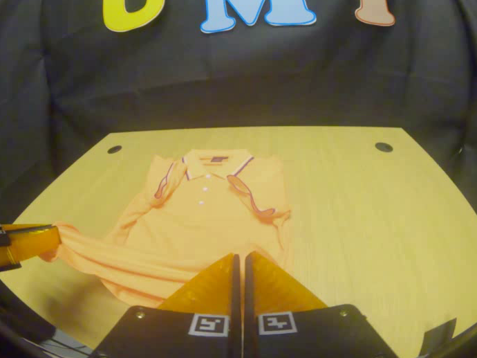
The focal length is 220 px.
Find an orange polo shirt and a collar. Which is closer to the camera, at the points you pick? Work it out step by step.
Orange polo shirt: pixel (207, 212), depth ≈ 38.9 cm
Collar: pixel (198, 158), depth ≈ 53.8 cm
Compare the depths: 38.9 < 53.8
Closer: orange polo shirt
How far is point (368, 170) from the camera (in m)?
0.441
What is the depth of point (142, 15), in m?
0.541
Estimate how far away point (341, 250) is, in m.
0.286
